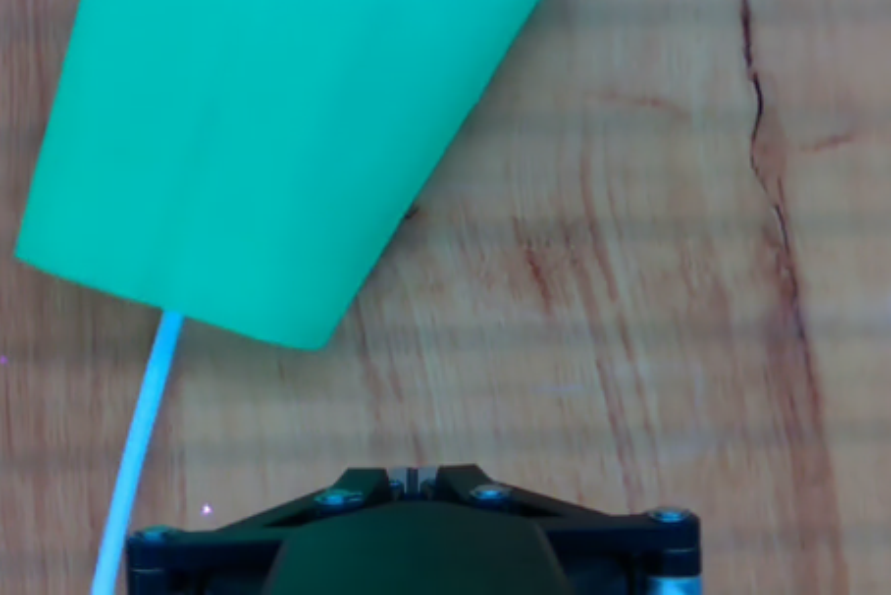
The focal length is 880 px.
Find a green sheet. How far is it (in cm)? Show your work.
Position in the image: (301, 16)
Edge pixels: (81, 6), (460, 122)
Size in the image = √((460 − 81)² + (122 − 6)²) = 396 px
Actual size ≈ 13.8 cm
Depth = focal length × actual size / size in the image = 880 × 13.8 / 396 = 30.7 cm
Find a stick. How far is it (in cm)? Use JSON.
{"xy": [169, 323], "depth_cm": 33.1}
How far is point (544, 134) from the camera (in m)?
0.334
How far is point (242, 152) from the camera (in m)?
0.310
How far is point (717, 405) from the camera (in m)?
0.338
